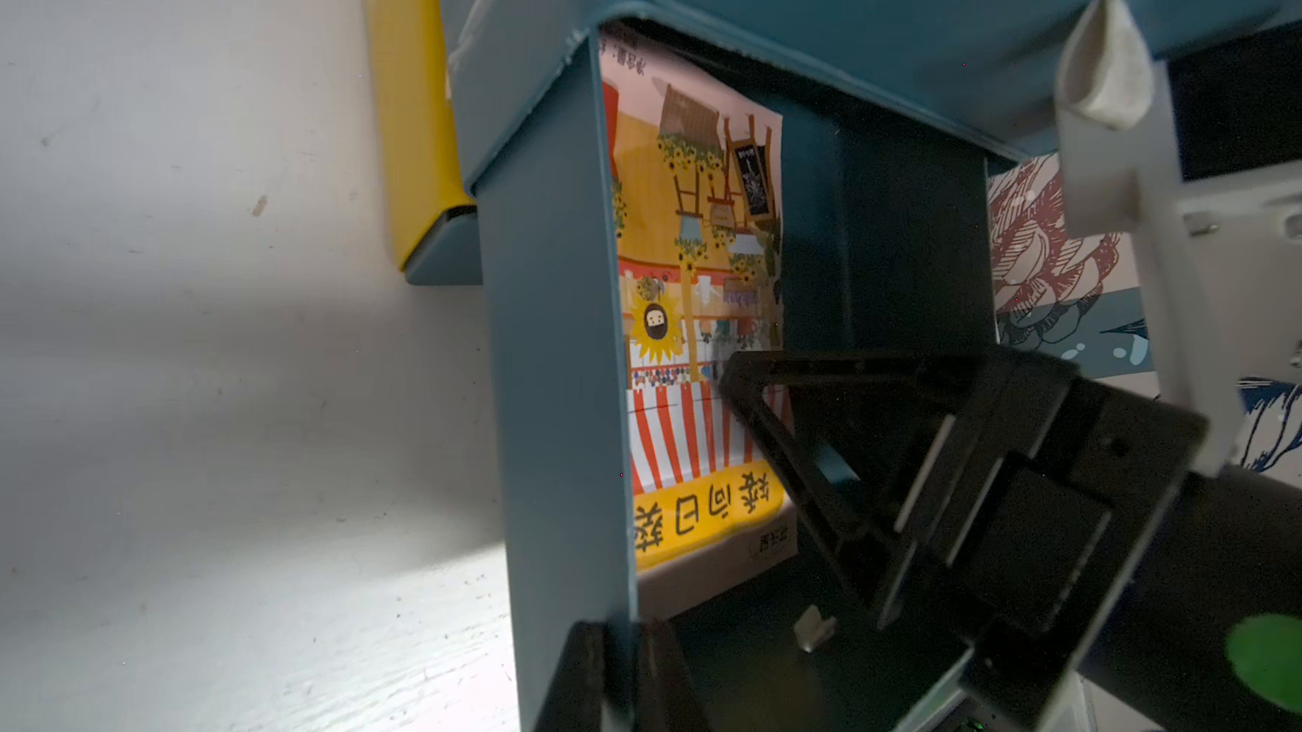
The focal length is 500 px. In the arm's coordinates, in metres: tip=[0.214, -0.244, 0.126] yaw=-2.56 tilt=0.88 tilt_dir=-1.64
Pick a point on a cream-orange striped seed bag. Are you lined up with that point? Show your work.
Cream-orange striped seed bag: pixel (697, 311)
Going straight down, the gripper lands at: (547, 604)
Gap right in the picture: about 0.050 m
Gap up in the picture: about 0.076 m
Picture right, in the arm's axes = (cos(yaw), sin(yaw)) = (cos(-2.56), sin(-2.56)) = (-0.836, -0.549)
Picture up, in the arm's axes = (-sin(yaw), cos(yaw)) = (0.549, -0.836)
Move = gap right * picture right + gap up * picture up = 0.050 * (-0.836, -0.549) + 0.076 * (0.549, -0.836) = (0.000, -0.091) m
New position = tip + move = (0.214, -0.244) + (0.000, -0.091) = (0.214, -0.335) m
Distance to move = sqrt(0.000^2 + (-0.091)^2) = 0.091 m
Lined up (within 0.02 m)? 0.091 >= 0.02, so no
